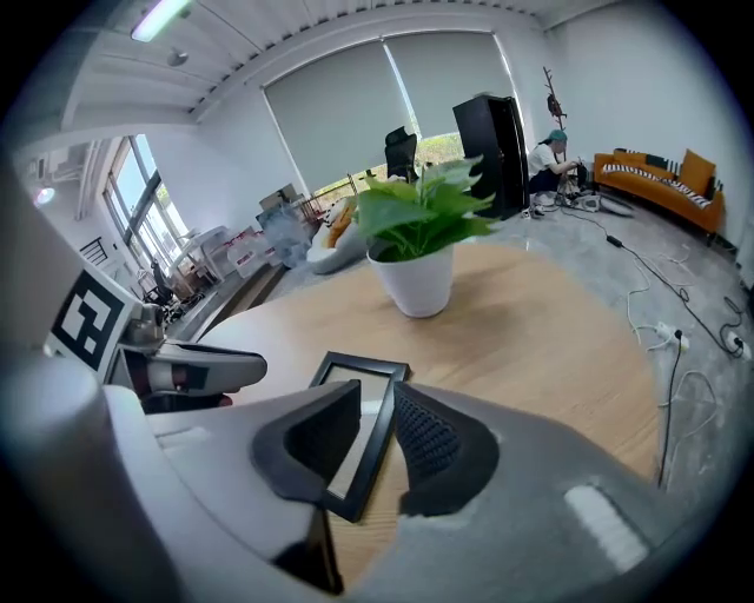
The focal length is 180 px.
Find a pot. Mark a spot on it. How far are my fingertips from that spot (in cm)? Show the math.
Where the fingertips would meet: at (366, 377), depth ≈ 10.7 cm
Pot: at (417, 285), depth ≈ 19.5 cm
Forward = object depth - fingertip depth = 19.5 - 10.7 = 8.8 cm
Right of the fingertips ≈ 5.2 cm
Down from the fingertips ≈ -6.3 cm
Straight-line distance = sqrt(forward^2 + right^2 + down^2) = sqrt(8.8^2 + 5.2^2 + (-6.3)^2) = 12.0 cm
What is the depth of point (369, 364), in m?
0.201
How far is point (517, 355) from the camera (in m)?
0.154
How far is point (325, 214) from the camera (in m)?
1.868
